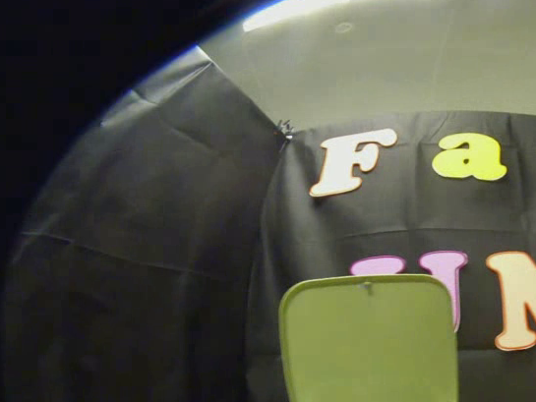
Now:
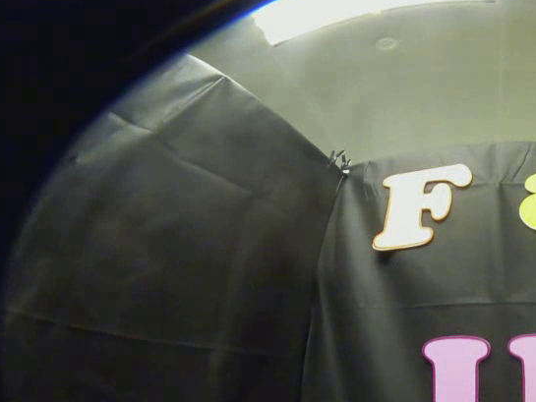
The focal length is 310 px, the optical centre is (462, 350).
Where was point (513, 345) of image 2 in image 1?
[423, 260]
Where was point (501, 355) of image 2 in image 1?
[413, 268]
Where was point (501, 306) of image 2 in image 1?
[413, 231]
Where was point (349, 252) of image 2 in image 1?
[289, 198]
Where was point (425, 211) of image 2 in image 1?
[355, 165]
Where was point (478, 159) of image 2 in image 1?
[403, 125]
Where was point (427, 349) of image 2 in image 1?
[354, 268]
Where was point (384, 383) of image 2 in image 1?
hidden
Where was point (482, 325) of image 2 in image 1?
[398, 247]
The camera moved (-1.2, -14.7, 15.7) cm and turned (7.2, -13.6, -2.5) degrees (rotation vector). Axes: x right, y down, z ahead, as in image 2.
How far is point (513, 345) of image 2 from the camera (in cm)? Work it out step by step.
Same point in image 1: (423, 260)
Lens distortion: too large to triangulate
Depth ≈ 63.8 cm
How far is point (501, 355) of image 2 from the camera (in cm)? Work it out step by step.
Same point in image 1: (413, 268)
Lens distortion: too large to triangulate
Depth ≈ 64.3 cm
